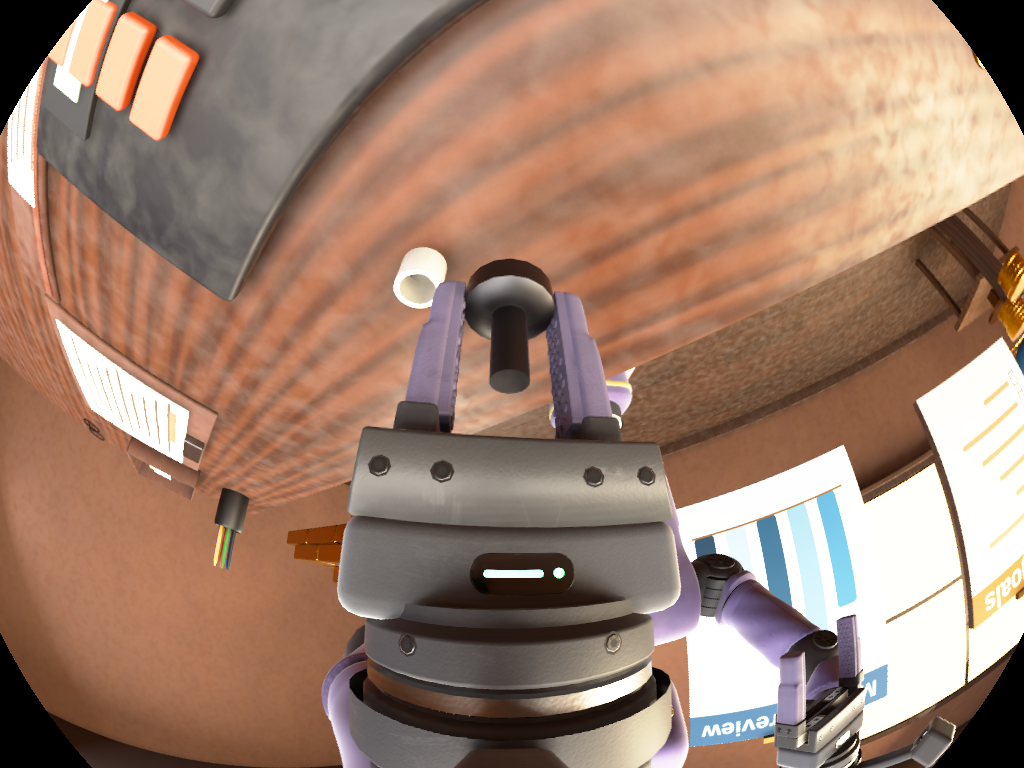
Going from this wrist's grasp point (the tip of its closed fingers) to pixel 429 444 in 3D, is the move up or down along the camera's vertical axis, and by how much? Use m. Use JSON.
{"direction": "down", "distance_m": 0.043}

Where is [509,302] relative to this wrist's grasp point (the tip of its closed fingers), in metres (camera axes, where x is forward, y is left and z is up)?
(-0.017, -0.001, -0.004)

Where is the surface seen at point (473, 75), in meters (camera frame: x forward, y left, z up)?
(0.139, 0.022, 0.176)

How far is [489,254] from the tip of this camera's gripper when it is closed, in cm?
13.9

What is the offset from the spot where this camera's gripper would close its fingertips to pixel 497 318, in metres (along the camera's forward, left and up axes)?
(-0.018, 0.003, -0.010)

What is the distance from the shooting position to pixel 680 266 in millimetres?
252

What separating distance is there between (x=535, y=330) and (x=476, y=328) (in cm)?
2.1

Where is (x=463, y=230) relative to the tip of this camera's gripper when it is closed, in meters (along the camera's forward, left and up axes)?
(0.102, 0.033, 0.080)

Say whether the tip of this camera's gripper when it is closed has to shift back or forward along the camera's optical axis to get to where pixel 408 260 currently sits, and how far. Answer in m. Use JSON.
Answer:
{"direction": "forward", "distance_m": 0.104}

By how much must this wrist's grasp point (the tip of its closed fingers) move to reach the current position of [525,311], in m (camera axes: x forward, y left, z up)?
(-0.013, -0.006, -0.006)

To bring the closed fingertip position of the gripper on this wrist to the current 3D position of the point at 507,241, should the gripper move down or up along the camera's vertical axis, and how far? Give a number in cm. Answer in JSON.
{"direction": "up", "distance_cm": 7.4}

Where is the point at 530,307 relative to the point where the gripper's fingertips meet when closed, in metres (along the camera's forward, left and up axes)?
(-0.015, -0.008, -0.005)

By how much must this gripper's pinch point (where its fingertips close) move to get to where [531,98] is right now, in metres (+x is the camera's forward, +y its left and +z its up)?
(0.026, -0.013, 0.137)

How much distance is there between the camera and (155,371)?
1.102 feet

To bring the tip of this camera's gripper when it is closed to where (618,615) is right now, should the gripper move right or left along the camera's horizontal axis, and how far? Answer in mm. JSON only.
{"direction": "right", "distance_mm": 20}

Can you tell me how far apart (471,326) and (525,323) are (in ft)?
0.073

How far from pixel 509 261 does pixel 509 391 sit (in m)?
0.043

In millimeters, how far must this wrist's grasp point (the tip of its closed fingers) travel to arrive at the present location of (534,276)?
21

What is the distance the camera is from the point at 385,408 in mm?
421

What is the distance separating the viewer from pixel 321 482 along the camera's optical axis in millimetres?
677
